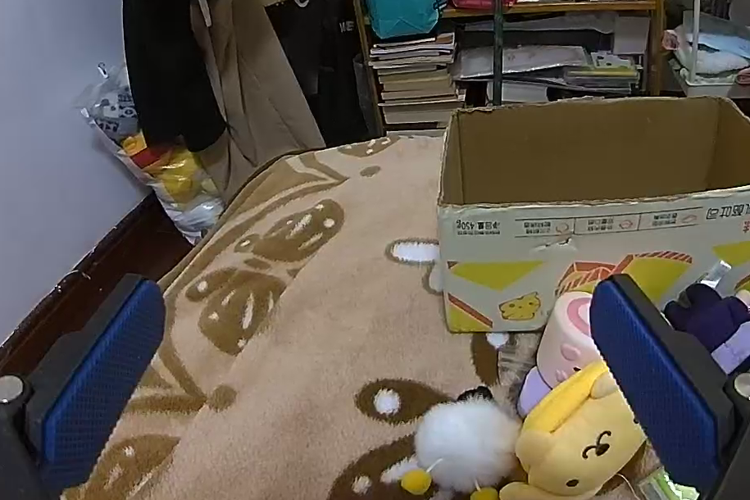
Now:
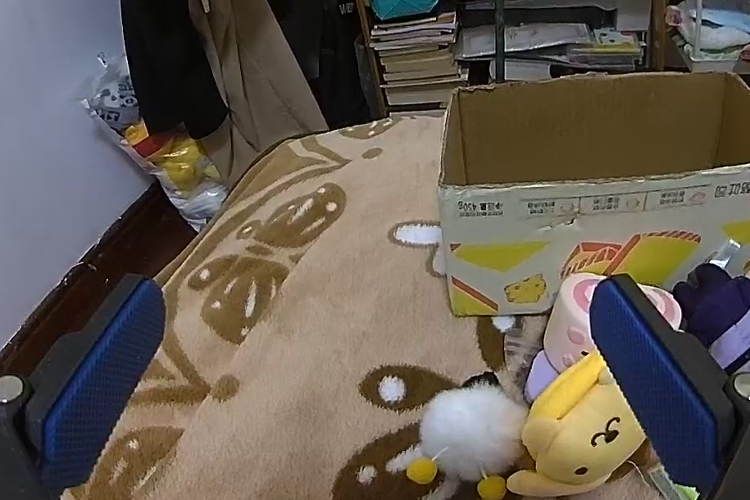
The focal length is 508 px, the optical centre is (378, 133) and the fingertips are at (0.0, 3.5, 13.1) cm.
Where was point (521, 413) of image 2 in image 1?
[514, 427]
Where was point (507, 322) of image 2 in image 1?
[501, 339]
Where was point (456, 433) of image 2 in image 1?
[450, 445]
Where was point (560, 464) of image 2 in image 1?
[552, 476]
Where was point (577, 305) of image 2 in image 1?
[570, 322]
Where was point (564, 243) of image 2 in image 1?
[558, 262]
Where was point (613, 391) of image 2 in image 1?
[607, 402]
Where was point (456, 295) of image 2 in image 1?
[452, 311]
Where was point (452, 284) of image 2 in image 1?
[448, 300]
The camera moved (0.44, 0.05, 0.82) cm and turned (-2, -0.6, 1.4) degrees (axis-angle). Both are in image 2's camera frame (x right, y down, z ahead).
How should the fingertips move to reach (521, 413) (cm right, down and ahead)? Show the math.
In image 1: (514, 427)
Lens distortion: too large to triangulate
Depth by eye ≈ 23.3 cm
Right of the camera ≈ 7.6 cm
Down from the camera ≈ 14.9 cm
Offset = (right, down, depth) - fingertips = (7.6, 14.9, 23.3) - (0.0, 3.5, 13.1) = (7.6, 11.4, 10.2) cm
Between the fingers? no
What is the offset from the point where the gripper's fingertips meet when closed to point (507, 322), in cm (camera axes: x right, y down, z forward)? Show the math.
In image 1: (501, 339)
Lens distortion: too large to triangulate
Depth by eye ≈ 32.3 cm
Right of the camera ≈ 8.9 cm
Down from the camera ≈ 13.0 cm
Offset = (right, down, depth) - fingertips = (8.9, 13.0, 32.3) - (0.0, 3.5, 13.1) = (8.9, 9.5, 19.2) cm
Between the fingers? no
